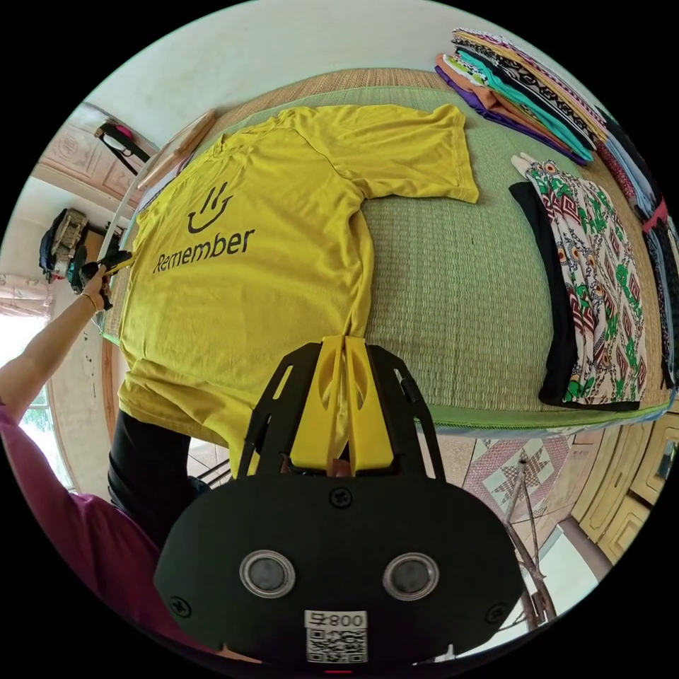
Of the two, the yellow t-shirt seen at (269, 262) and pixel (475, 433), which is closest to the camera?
pixel (475, 433)

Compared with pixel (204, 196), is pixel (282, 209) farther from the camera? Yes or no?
no

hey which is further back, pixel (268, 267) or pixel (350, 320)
pixel (268, 267)

